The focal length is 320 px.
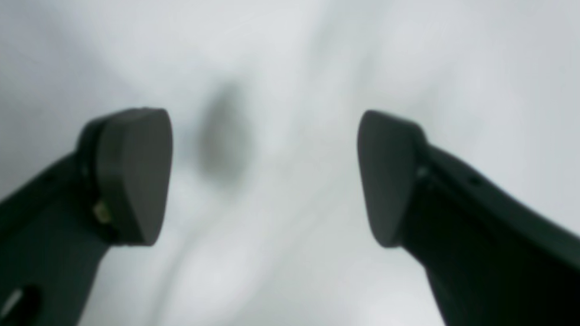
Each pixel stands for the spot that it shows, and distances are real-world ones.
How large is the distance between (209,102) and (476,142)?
200 mm

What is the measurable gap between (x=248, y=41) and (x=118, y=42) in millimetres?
97

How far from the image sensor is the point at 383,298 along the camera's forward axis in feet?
0.76

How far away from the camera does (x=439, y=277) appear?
3.04 inches

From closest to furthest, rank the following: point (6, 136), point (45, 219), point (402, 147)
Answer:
point (45, 219)
point (402, 147)
point (6, 136)

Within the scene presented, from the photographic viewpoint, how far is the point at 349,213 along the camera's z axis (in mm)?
235

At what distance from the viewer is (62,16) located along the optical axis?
8.85 inches

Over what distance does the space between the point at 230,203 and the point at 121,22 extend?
0.16 m

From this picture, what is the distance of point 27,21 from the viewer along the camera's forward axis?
221mm

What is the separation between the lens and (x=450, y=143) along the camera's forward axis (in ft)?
0.82

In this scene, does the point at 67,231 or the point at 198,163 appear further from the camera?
the point at 198,163

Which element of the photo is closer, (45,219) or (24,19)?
(45,219)

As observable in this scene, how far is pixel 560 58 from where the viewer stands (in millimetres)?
266

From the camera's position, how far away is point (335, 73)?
0.802 feet

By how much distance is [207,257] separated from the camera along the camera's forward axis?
0.726 ft

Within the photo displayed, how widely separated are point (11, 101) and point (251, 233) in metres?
0.20

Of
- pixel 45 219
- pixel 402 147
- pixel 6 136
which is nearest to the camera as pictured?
pixel 45 219

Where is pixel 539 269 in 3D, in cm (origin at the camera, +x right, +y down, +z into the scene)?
(4.0, 1.7, 5.6)

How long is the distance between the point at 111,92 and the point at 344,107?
171 millimetres

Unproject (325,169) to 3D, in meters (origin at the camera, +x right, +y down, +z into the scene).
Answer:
(0.025, 0.005, 0.236)

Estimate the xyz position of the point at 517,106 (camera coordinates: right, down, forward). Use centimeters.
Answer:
(17.1, -4.3, 25.8)

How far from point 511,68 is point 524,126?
0.05 meters
